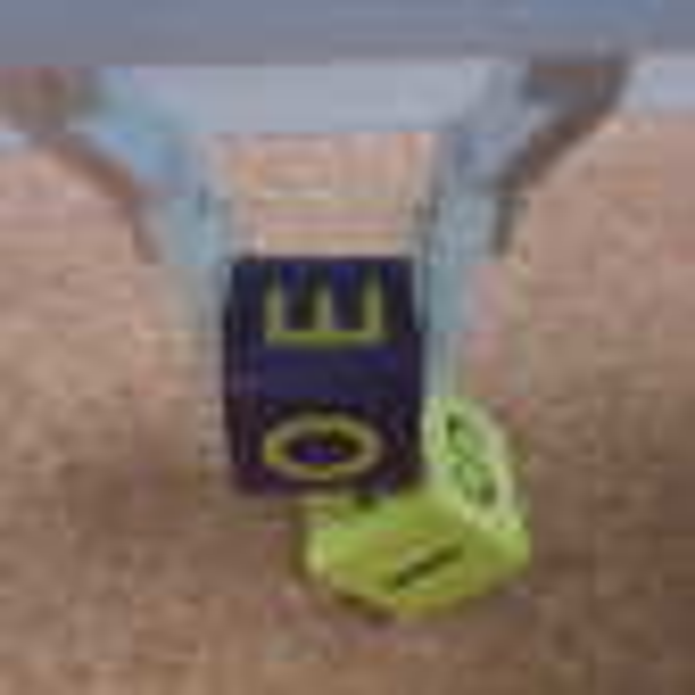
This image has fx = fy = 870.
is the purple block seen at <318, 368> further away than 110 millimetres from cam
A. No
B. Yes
B

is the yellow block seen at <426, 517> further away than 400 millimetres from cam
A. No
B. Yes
A

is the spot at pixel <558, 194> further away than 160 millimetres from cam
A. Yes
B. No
A

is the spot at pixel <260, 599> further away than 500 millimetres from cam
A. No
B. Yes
A

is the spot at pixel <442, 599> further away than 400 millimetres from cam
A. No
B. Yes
A

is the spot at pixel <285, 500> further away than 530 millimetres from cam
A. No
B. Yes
A

